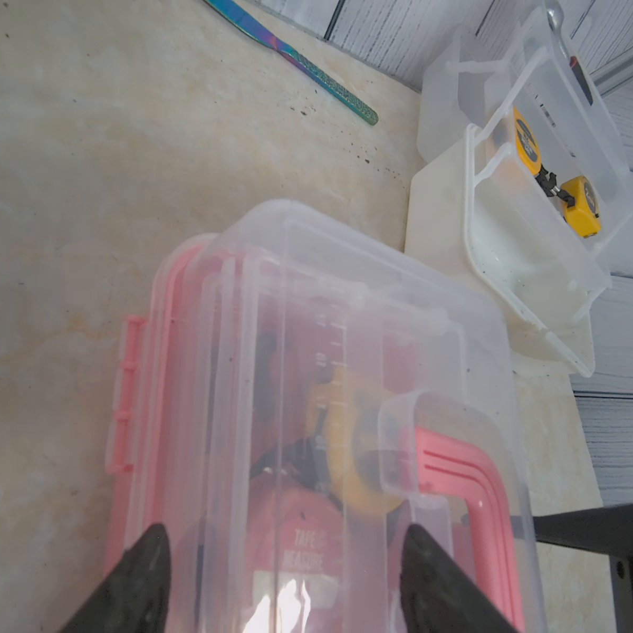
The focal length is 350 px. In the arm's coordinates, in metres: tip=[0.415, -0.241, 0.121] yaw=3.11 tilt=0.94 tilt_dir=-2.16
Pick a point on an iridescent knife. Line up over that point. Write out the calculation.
Iridescent knife: at (349, 97)
Going straight down, the gripper lands at: (148, 490)
Gap right in the image ≈ 0.156 m
Gap up in the image ≈ 0.323 m
Image right, in the arm's axes = (cos(yaw), sin(yaw)) = (cos(3.11), sin(3.11)) = (-1.000, 0.032)
Image up, in the arm's axes = (-sin(yaw), cos(yaw)) = (-0.032, -1.000)
Move = gap right · image right + gap up · image up = 0.156 · (-1.000, 0.032) + 0.323 · (-0.032, -1.000) = (-0.166, -0.318) m
Target = tip + move = (0.415, -0.241) + (-0.166, -0.318) = (0.249, -0.559) m
Distance to move = √((-0.166)² + (-0.318)²) = 0.359 m
Lined up to begin with (within 0.02 m)? 0.359 ≥ 0.02, so no
